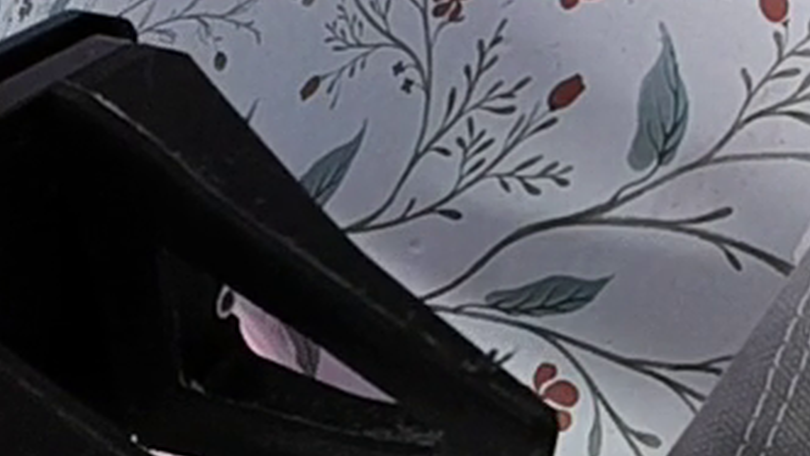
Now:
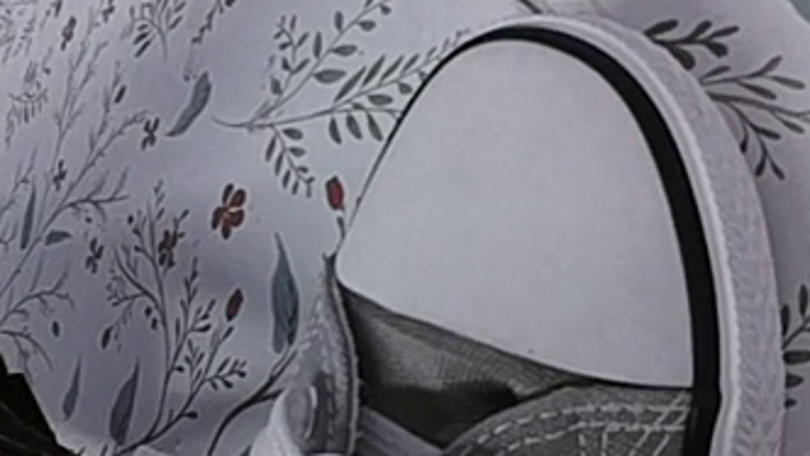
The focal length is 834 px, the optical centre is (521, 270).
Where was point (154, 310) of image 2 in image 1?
[411, 69]
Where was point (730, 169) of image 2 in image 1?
out of view
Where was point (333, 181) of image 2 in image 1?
out of view
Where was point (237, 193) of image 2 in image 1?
out of view
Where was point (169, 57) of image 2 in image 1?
out of view
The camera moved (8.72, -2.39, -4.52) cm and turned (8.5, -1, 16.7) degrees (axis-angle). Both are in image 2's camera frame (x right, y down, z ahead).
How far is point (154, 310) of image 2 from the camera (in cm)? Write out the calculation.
Same point in image 1: (411, 69)
Lens distortion: too large to triangulate
Depth ≈ 25.5 cm
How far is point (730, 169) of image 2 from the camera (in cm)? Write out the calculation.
Same point in image 1: out of view, so can't triangulate
Depth ≈ 12.5 cm
